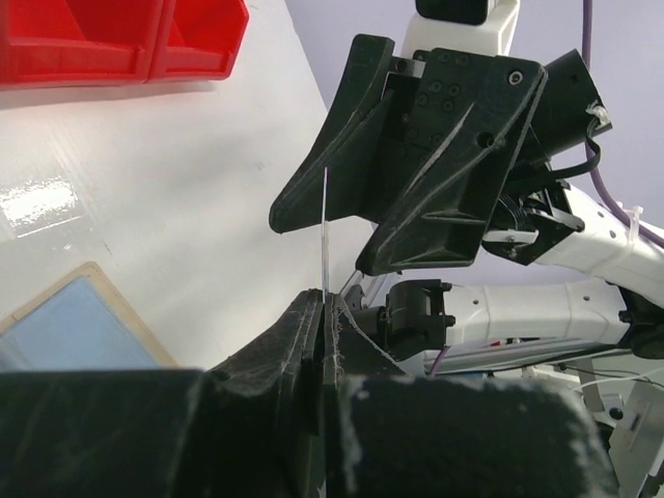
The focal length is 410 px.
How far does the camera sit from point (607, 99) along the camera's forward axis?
604 mm

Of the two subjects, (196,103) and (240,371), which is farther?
(196,103)

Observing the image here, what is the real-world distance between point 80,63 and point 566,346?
72.2cm

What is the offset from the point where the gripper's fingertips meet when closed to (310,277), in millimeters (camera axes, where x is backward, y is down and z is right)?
(-376, 15, -29)

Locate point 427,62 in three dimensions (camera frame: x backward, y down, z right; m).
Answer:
(-0.212, -0.100, 0.048)

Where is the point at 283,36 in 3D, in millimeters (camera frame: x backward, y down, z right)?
(-637, -341, -83)

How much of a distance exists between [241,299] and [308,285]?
134 millimetres

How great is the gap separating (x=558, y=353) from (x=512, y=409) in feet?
2.392

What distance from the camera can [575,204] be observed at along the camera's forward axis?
32.9 centimetres

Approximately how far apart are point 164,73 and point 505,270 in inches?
25.80

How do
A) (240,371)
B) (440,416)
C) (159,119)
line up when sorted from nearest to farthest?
(440,416), (240,371), (159,119)

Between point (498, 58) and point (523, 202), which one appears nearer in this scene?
point (498, 58)

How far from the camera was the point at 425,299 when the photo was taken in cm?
48.5

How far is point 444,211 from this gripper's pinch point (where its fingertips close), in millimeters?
79

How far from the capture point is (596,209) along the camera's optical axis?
0.343 meters

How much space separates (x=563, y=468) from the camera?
0.029 meters

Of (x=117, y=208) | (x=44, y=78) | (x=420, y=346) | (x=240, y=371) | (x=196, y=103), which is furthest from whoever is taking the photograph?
(x=420, y=346)

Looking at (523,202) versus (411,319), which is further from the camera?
(411,319)

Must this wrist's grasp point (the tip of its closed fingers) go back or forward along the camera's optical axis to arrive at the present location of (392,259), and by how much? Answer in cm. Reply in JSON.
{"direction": "forward", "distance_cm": 2.2}

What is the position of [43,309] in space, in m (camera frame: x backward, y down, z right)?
(-0.240, 0.034, -0.175)

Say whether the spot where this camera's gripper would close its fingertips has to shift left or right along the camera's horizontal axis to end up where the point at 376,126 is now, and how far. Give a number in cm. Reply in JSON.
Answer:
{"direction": "right", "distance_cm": 2.6}

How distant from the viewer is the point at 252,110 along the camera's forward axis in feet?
1.644

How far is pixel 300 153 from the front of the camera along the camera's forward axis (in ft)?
1.925

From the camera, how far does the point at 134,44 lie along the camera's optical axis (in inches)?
11.64

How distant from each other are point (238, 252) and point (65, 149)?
0.176 meters

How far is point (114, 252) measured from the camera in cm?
29.1

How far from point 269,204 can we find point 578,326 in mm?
373
